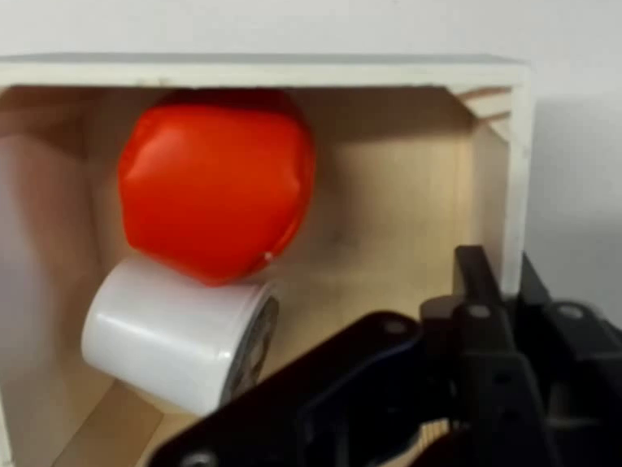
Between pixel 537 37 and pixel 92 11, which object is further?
pixel 92 11

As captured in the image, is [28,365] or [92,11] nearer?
[28,365]

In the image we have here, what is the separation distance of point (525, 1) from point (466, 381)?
17.8 cm

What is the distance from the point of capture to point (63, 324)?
0.181m

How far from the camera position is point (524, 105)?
0.115 m

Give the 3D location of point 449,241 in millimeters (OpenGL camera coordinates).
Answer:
(44, -2, -186)

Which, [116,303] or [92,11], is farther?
[92,11]

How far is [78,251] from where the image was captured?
0.188m

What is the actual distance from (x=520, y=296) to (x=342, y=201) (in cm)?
6.8

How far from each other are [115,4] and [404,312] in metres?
0.173

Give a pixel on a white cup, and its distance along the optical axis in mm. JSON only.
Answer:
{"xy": [168, 334], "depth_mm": 161}

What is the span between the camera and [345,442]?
0.359 feet

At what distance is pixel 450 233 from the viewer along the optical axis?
18.5 centimetres

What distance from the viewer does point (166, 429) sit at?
21.9cm

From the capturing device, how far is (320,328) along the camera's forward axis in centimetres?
20.1

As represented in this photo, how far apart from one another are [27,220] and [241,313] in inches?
2.34

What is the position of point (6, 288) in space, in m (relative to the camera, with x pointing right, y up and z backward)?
(-0.074, -0.013, -0.156)

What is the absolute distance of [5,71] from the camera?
0.124 m
